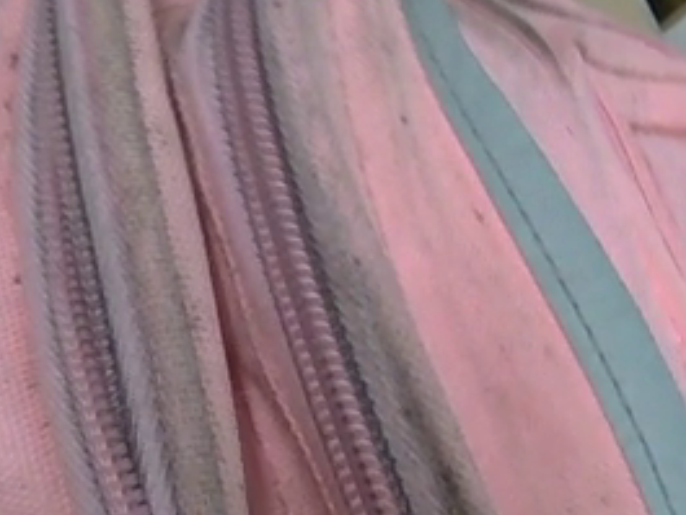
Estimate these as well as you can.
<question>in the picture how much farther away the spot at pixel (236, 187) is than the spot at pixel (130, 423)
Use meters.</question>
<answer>0.022 m</answer>
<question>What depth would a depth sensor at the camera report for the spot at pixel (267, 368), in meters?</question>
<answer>0.114 m</answer>
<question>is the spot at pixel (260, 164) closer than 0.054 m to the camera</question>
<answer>no</answer>
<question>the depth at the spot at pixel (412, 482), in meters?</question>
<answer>0.106 m</answer>
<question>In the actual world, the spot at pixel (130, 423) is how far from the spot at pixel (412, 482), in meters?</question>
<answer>0.030 m</answer>
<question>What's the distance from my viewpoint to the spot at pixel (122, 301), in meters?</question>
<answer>0.101 m</answer>
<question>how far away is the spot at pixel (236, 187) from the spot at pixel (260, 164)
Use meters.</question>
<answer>0.004 m</answer>
